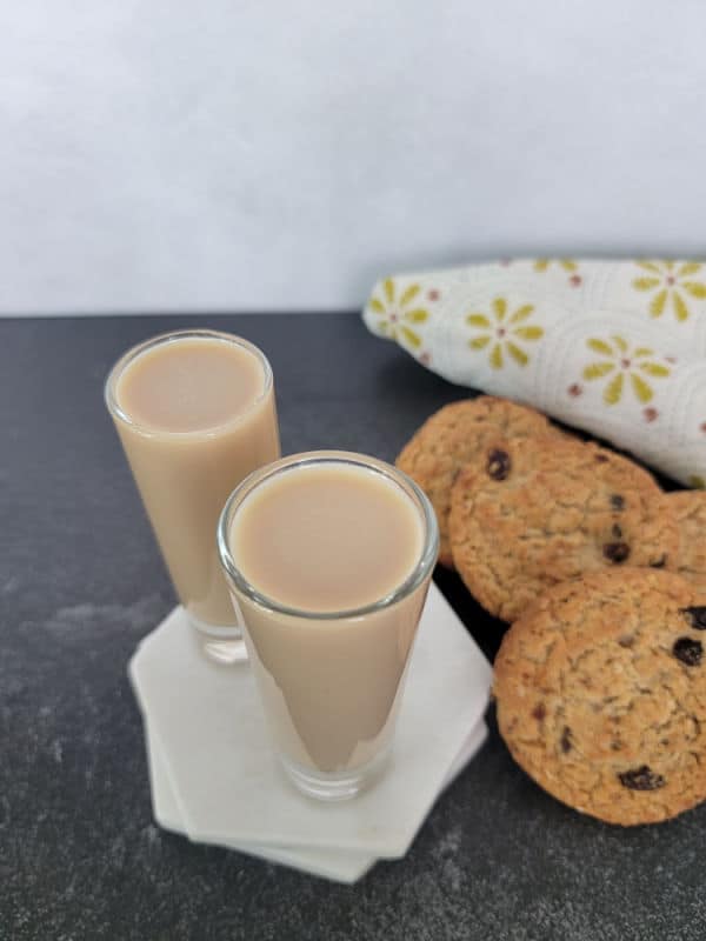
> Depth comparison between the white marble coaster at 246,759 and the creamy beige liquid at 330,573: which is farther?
The white marble coaster.
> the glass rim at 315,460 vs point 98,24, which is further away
Point 98,24.
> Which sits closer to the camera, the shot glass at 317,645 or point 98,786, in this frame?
The shot glass at 317,645.
